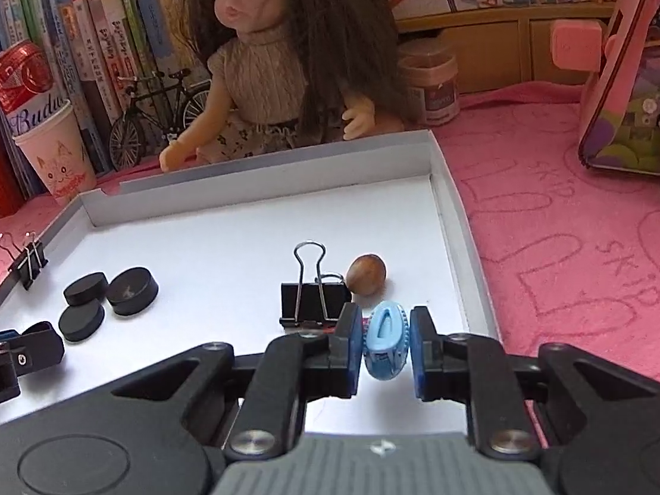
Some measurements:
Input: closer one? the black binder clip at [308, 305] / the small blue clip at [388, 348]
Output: the small blue clip
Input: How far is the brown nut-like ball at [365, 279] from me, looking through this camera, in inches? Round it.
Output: 9 in
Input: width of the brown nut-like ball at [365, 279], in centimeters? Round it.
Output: 2 cm
